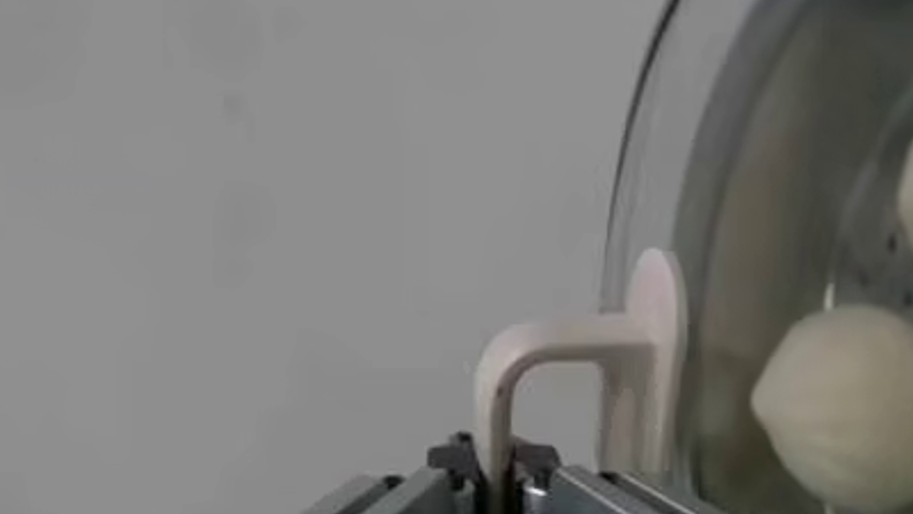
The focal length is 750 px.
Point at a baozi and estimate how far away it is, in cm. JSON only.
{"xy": [850, 410], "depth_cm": 26.4}
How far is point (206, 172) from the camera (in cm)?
49.2
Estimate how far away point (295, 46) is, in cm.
47.7
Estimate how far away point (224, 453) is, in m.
0.518
